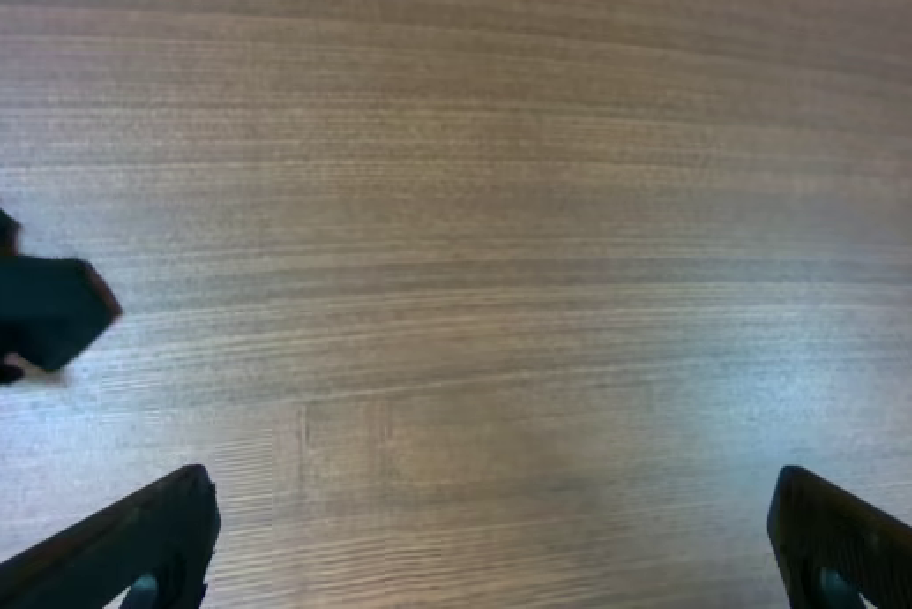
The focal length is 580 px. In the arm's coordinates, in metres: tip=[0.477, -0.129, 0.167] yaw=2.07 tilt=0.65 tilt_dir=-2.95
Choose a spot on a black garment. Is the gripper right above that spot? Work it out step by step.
Black garment: pixel (25, 306)
Going straight down, the gripper lands at: (410, 423)
Gap right in the picture ≈ -0.153 m
Gap up in the picture ≈ 0.047 m
Picture right, in the arm's axes = (cos(yaw), sin(yaw)) = (cos(2.07), sin(2.07)) = (-0.479, 0.878)
Picture up, in the arm's axes = (-sin(yaw), cos(yaw)) = (-0.878, -0.479)
Move = gap right × picture right + gap up × picture up = -0.153 × (-0.479, 0.878) + 0.047 × (-0.878, -0.479) = (0.032, -0.157) m
Target = tip + move = (0.477, -0.129) + (0.032, -0.157) = (0.509, -0.286) m
Length of the move = √(0.032² + (-0.157)²) = 0.160 m
Lined up (within 0.02 m)? 0.160 ≥ 0.02, so no
